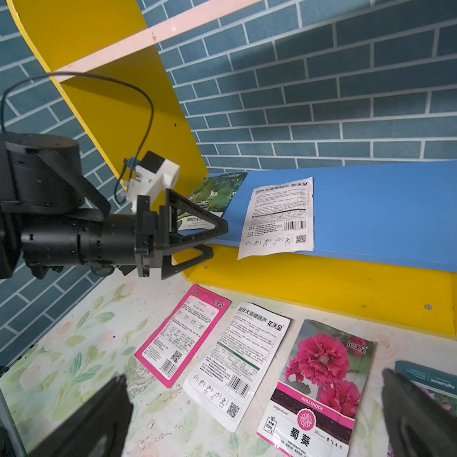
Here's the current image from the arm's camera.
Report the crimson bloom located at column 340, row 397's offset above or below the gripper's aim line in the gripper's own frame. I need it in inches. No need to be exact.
Down by 10 in.

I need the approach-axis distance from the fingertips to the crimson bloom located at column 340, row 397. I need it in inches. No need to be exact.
Around 6 in.

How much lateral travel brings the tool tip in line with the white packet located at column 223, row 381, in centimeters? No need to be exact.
Left by 4 cm.

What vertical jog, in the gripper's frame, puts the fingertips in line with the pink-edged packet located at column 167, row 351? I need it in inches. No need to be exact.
Down by 12 in.

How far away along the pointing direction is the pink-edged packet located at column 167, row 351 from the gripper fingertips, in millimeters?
Around 277 mm.

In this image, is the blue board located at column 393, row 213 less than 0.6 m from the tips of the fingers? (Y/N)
Y.

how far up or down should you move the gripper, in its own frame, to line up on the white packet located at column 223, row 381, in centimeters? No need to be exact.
Down by 29 cm.

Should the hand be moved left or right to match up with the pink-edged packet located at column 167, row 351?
Left.

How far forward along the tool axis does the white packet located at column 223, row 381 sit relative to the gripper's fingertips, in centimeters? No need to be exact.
Around 21 cm.

